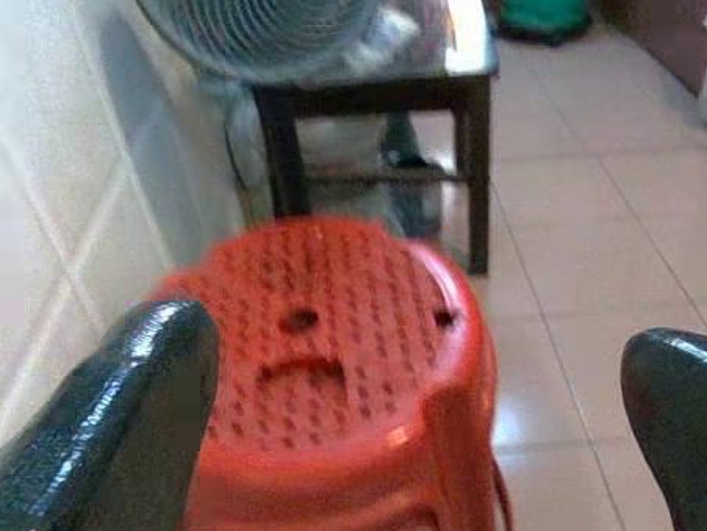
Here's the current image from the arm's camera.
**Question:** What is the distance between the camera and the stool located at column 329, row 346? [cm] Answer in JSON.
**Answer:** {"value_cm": 48.7}

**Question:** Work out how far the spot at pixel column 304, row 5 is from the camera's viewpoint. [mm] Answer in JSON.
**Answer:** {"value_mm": 611}

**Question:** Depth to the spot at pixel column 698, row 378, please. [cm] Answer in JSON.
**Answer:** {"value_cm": 8.0}

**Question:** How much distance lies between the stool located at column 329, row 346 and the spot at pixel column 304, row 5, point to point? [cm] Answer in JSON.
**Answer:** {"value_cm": 33.0}

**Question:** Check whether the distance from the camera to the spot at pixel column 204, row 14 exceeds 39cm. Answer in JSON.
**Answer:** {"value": true}

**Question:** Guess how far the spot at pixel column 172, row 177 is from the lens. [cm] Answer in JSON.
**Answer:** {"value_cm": 81.8}

